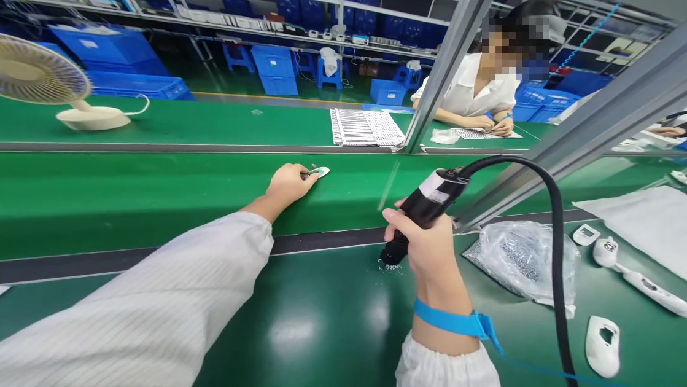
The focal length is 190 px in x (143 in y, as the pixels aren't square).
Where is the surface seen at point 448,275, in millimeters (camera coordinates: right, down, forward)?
(111, 115, 193)

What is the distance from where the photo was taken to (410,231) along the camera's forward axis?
0.204 metres

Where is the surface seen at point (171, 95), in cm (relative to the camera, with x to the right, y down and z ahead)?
(-130.3, -101.0, 169.1)

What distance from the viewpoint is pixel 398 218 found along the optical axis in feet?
0.702

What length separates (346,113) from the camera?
74.7 centimetres

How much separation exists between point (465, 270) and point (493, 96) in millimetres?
1008

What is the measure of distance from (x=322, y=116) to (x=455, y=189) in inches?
46.97

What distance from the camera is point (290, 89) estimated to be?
2.474 meters

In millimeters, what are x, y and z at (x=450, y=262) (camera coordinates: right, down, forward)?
(117, 100, 197)

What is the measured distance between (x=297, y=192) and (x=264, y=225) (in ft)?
0.392

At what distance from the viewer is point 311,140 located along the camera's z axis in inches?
51.25

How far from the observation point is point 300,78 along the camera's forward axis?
2.951 m

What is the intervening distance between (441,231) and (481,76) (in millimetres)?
963

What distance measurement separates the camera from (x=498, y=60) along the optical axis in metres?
0.611

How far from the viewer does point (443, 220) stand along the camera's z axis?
0.722 feet

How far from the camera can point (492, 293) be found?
0.993 feet
